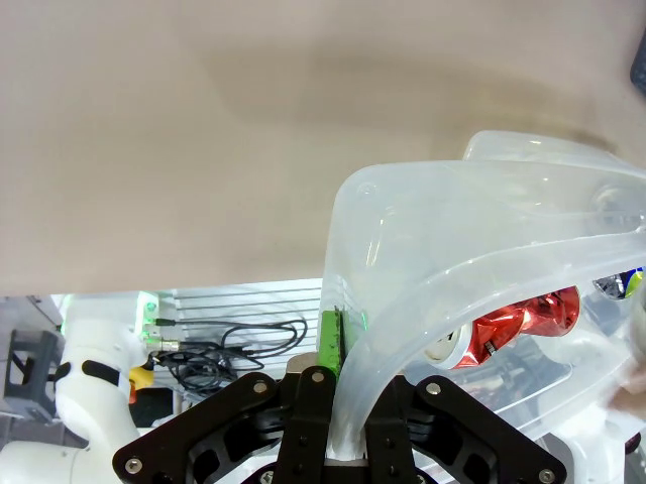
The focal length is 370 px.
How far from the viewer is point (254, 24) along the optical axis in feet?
0.793

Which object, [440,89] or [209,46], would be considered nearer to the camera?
[209,46]

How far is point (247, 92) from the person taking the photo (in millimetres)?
278

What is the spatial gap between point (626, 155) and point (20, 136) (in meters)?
0.770

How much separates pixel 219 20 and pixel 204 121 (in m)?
0.087

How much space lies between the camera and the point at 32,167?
0.864 ft

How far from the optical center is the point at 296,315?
0.707 m

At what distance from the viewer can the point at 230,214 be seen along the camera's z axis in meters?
0.354

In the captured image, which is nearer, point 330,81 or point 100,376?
point 330,81

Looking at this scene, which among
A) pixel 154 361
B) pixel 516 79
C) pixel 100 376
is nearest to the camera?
pixel 516 79

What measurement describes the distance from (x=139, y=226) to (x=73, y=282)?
0.429ft

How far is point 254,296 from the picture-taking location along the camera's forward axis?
0.649m

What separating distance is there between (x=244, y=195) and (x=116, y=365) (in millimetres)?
323

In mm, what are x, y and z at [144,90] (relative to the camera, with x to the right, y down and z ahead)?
(-145, -128, 254)

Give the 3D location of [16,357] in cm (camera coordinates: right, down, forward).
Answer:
(-177.2, 63.8, 150.6)

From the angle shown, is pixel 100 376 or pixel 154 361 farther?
pixel 154 361

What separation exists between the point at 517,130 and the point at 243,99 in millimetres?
290

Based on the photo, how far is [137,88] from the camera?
0.251 metres

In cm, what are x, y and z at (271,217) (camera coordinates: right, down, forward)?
(-5.3, -3.0, 36.7)

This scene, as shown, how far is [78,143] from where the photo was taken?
265mm

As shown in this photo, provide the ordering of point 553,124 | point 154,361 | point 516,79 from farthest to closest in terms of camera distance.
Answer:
point 154,361 → point 553,124 → point 516,79

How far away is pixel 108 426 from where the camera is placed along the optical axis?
1.185 feet

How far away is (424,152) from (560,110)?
7.39 inches
